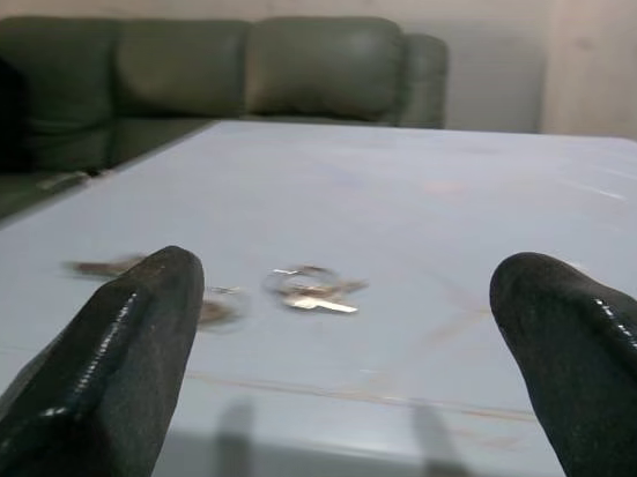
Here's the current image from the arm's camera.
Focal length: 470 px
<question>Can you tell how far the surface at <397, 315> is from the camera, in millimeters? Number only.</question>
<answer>281</answer>
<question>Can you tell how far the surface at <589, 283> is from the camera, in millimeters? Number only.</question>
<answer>79</answer>
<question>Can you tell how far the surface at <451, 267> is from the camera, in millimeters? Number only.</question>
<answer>346</answer>
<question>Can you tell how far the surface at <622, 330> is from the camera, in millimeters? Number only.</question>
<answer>67</answer>
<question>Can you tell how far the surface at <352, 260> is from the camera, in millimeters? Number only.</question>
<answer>351</answer>
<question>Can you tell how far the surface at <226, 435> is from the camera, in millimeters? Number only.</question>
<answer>189</answer>
